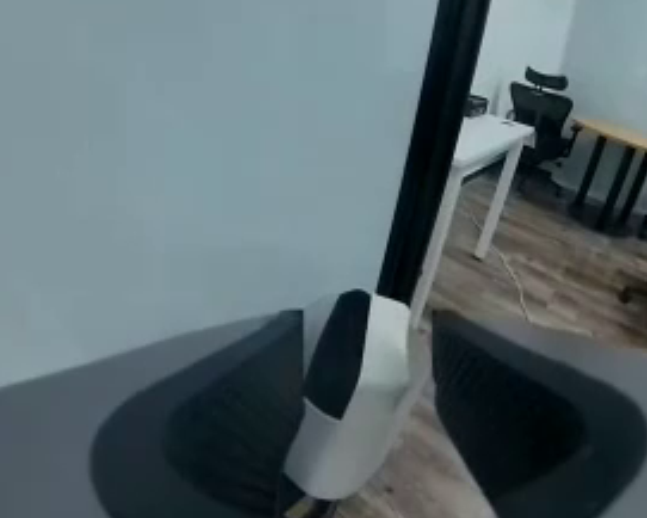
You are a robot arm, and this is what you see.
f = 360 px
Prompt: In this image, is the white eraser at pixel (x=347, y=404) over 100 millimeters away from the camera?
Response: Yep

Prompt: What's farther from the viewpoint: the surface at (x=404, y=263) or the surface at (x=512, y=211)?
Response: Probably the surface at (x=512, y=211).

Prompt: distance camera the surface at (x=538, y=84)
Roughly is fine.
Response: Estimated at 2262 millimeters.

Prompt: The surface at (x=547, y=134) is it farther from camera than the surface at (x=208, y=337)?
Response: Yep

